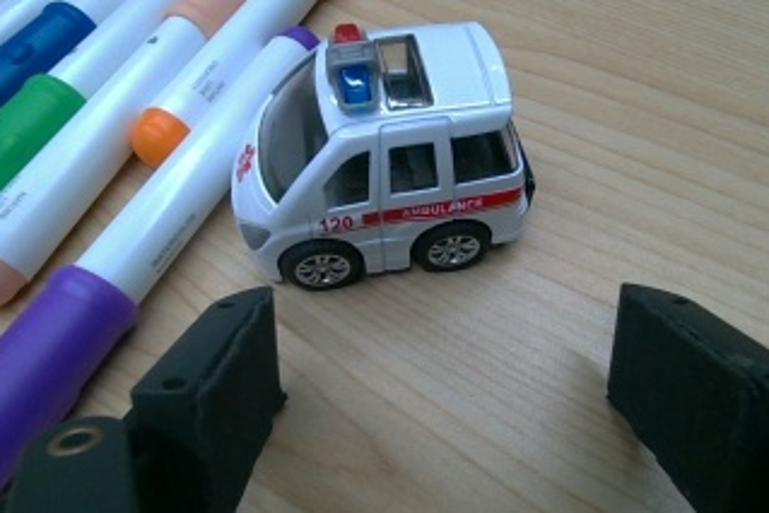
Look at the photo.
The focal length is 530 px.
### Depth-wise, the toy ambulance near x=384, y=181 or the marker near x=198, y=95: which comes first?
The toy ambulance

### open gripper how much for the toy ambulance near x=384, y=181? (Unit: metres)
About 0.055 m

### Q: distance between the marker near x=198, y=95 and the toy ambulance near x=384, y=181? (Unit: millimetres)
About 64 mm

